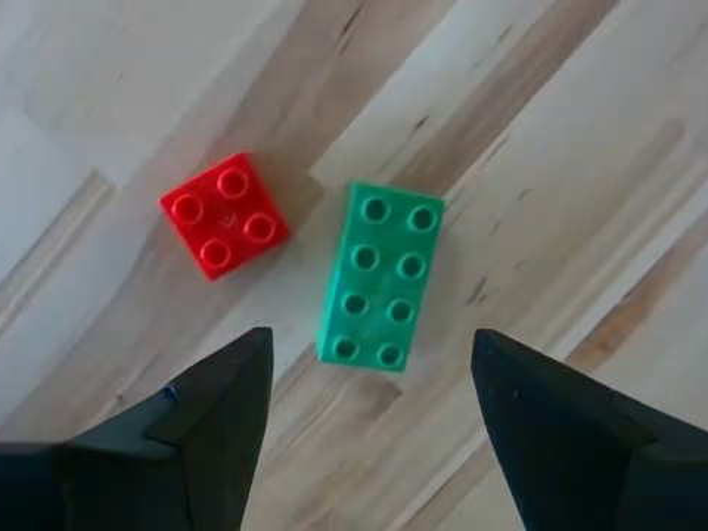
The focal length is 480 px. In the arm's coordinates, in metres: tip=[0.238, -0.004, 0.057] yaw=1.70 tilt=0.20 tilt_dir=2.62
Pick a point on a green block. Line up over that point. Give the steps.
Green block: at (378, 276)
Spot straight below the gripper: (350, 299)
Offset right in the picture ~ 0.010 m
Offset up in the picture ~ 0.008 m
Picture right, in the arm's axes = (cos(yaw), sin(yaw)) = (cos(1.70), sin(1.70)) = (-0.129, 0.992)
Picture up, in the arm's axes = (-sin(yaw), cos(yaw)) = (-0.992, -0.129)
Move = offset right * picture right + offset up * picture up = 0.010 * (-0.129, 0.992) + 0.008 * (-0.992, -0.129) = (-0.009, 0.009) m
Goal = tip + move = (0.238, -0.004) + (-0.009, 0.009) = (0.229, 0.005) m
Length of the move = sqrt((-0.009)**2 + 0.009**2) = 0.013 m
Lined up to begin with (within 0.02 m)? 0.013 < 0.02, so yes
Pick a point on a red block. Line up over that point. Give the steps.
Red block: at (224, 217)
Spot straight below the gripper: (350, 299)
Offset right in the picture ~ -0.040 m
Offset up in the picture ~ 0.028 m
Picture right, in the arm's axes = (cos(yaw), sin(yaw)) = (cos(1.70), sin(1.70)) = (-0.129, 0.992)
Picture up, in the arm's axes = (-sin(yaw), cos(yaw)) = (-0.992, -0.129)
Move = offset right * picture right + offset up * picture up = -0.040 * (-0.129, 0.992) + 0.028 * (-0.992, -0.129) = (-0.023, -0.043) m
Goal = tip + move = (0.238, -0.004) + (-0.023, -0.043) = (0.215, -0.047) m
Length of the move = sqrt((-0.023)**2 + (-0.043)**2) = 0.049 m
Lined up to begin with (within 0.02 m)? 0.049 >= 0.02, so no
